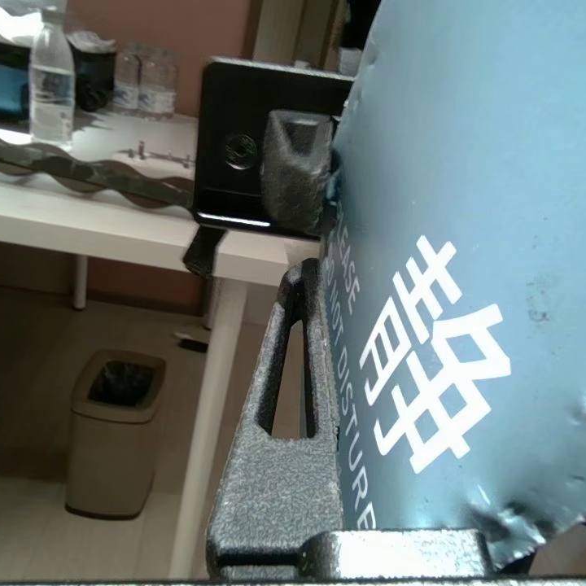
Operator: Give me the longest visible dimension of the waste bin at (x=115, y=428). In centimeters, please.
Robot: approx. 36 centimeters
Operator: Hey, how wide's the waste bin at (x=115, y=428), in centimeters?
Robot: approx. 17 centimeters
